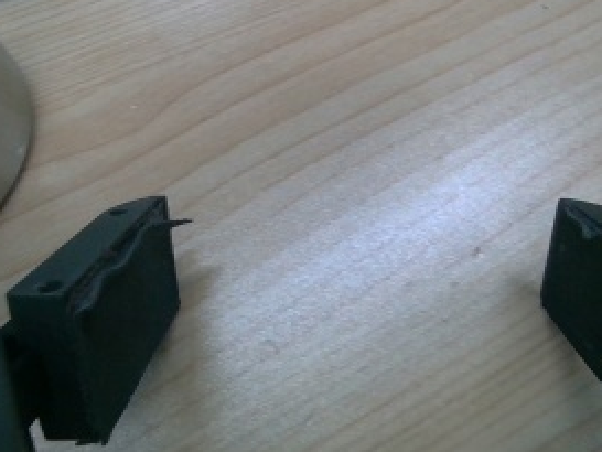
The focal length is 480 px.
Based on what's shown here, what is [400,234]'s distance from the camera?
10.8 centimetres

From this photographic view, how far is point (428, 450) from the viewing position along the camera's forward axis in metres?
0.088

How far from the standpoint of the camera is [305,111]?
0.125 m

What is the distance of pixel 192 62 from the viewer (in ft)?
0.439

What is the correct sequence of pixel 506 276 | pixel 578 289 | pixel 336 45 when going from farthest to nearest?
pixel 336 45
pixel 506 276
pixel 578 289

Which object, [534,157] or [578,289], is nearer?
[578,289]

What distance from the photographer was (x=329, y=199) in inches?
4.46

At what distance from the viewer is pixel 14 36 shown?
0.141 metres

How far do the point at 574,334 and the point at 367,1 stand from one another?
4.27 inches

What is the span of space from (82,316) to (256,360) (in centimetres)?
4.2

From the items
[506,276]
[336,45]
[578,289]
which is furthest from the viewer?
[336,45]

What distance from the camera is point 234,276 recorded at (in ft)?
0.348

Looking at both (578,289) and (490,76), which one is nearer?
(578,289)

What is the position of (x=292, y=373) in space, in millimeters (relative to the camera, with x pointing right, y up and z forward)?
(-2, -30, 96)

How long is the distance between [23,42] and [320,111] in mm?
87

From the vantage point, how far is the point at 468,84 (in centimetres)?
12.6

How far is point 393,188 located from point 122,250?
6.3 centimetres

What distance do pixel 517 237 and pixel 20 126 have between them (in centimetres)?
12.0

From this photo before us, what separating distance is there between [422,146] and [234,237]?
0.051 m

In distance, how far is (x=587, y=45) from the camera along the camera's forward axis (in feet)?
0.430

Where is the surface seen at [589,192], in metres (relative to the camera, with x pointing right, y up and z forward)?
(0.070, 0.008, 0.111)

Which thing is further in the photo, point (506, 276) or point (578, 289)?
point (506, 276)

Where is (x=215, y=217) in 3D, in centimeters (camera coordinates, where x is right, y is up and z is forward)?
(-2.0, 0.2, 11.3)
